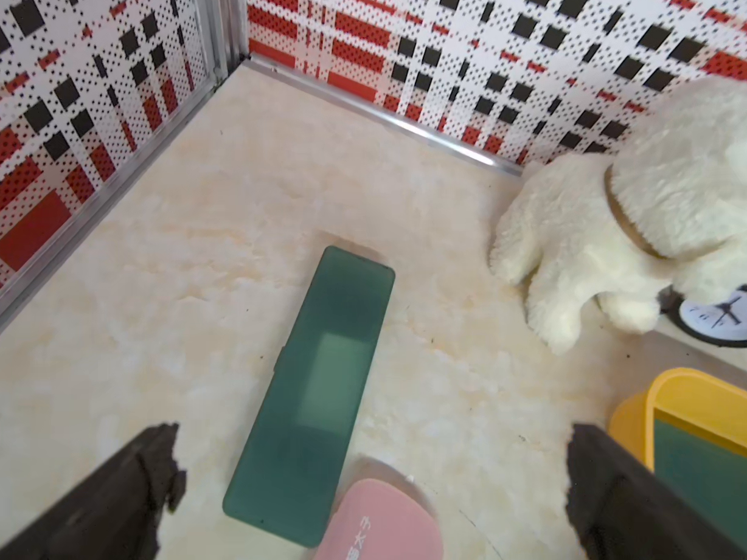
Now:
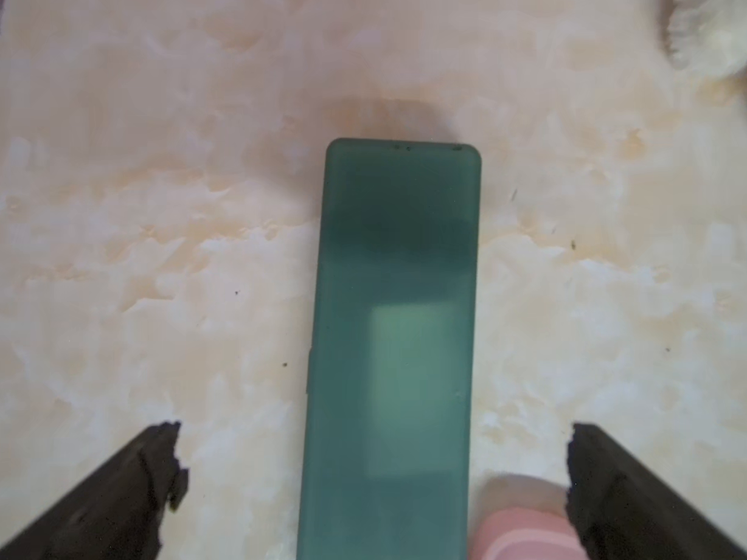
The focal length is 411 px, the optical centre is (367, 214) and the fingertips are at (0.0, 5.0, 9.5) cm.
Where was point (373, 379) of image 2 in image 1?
[313, 369]
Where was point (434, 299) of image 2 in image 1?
[356, 338]
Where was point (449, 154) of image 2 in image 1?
[381, 269]
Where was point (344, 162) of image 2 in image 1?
[330, 256]
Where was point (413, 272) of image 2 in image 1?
[349, 320]
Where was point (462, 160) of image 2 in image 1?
[386, 273]
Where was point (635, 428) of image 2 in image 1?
[447, 449]
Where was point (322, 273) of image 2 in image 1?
[304, 305]
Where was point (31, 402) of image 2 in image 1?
[93, 333]
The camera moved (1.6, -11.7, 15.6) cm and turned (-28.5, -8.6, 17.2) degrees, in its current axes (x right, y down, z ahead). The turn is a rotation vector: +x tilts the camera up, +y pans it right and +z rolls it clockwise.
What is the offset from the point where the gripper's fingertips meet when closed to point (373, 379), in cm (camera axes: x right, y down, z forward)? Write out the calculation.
Match in image 1: (313, 369)
Lens distortion: small
Without the rotation = (313, 369) rotated by (28.5, 8.6, -17.2) degrees = (392, 159)
Shift in y = 159 - 379 = -220 px
Pixels from centre = 159 - 214 = -55 px
Depth = (focal length × move down - pixels from centre × move ahead) / shift = (411 × (-11.7) - (-55) × 15.6) / (-220) = (-4808.7 - (-858)) / (-220) = -3950.7 / (-220) = 18.0 cm
Right of the camera ≈ 0.3 cm
Down from the camera ≈ 6.8 cm
Offset = (right, down, depth) - fingertips = (0.3, 6.8, 18.0) - (0.0, 5.0, 9.5) = (0.3, 1.8, 8.5) cm
If I closed now, would that point be between the fingertips? no
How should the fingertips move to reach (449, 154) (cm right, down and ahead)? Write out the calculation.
Match in image 1: (381, 269)
Lens distortion: small, but non-square pixels can throw off triangulation
Estimated depth ≈ 17.3 cm
Right of the camera = (x - centre x) × depth / focal length = (449 - 367) × 17.3 / 411 = 3.5 cm
Down from the camera = (y - centre y) × depth / focal length = (154 - 214) × 17.3 / 411 = -2.5 cm
Offset = (right, down, depth) - fingertips = (3.5, -2.5, 17.3) - (0.0, 5.0, 9.5) = (3.5, -7.5, 7.8) cm
If I closed now, would that point be between the fingertips? no
